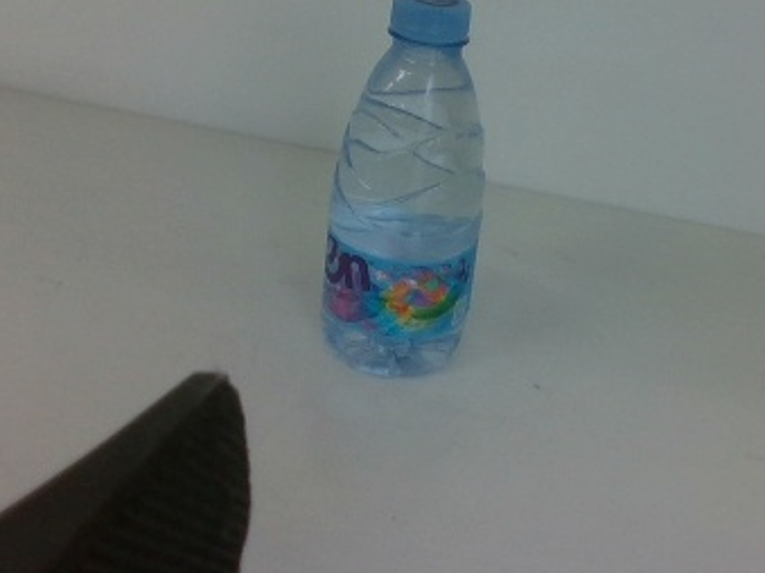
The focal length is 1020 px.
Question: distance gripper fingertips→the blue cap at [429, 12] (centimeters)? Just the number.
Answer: 30.5

